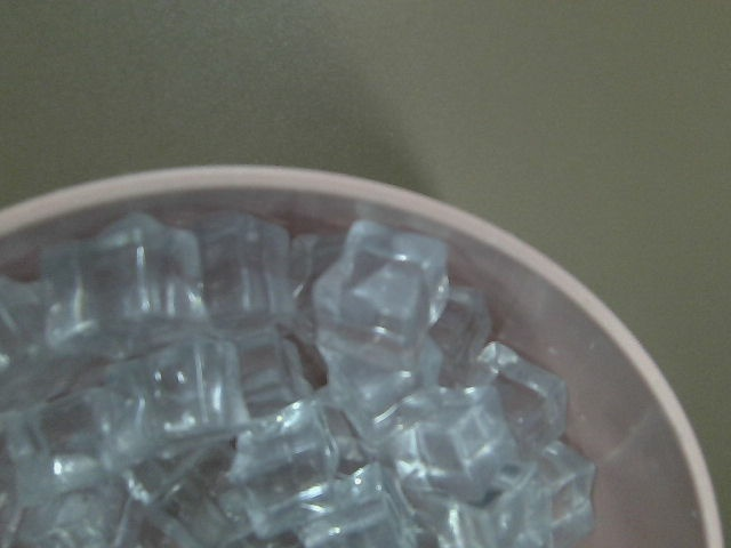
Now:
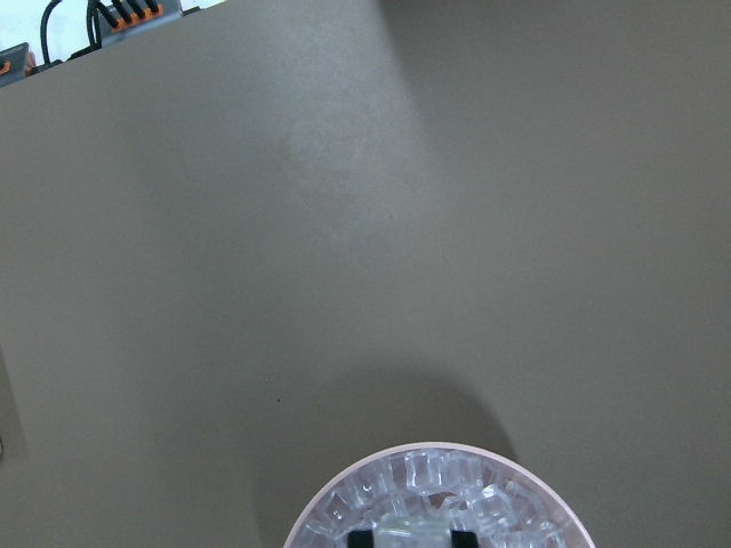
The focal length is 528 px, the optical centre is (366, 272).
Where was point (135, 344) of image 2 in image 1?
out of view
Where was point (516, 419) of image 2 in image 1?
[470, 188]
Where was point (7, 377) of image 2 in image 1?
out of view
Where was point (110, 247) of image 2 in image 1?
out of view
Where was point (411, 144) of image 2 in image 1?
out of view
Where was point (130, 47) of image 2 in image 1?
out of view
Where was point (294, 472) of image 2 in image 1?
out of view
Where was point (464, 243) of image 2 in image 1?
out of view
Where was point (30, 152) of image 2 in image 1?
out of view
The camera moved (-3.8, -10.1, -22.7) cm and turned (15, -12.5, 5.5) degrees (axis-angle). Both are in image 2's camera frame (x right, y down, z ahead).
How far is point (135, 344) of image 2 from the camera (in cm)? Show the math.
In image 1: out of view, so can't triangulate
Depth by eye ~ 43.5 cm
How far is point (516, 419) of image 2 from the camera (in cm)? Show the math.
In image 1: (470, 188)
Lens distortion: small
Corrected for the turn = (470, 188) rotated by (-15, 12.5, -5.5) degrees = (593, 311)
Parallax in y = 311 - 419 = -108 px
Pixels from centre = 311 - 272 = 39 px
Depth = (focal length * move down - pixels from centre * move ahead) / parallax = (528 * (-10.1) - 39 * (-22.7)) / (-108) = (-5332.8 - (-885.3)) / (-108) = -4447.5 / (-108) = 41.2 cm
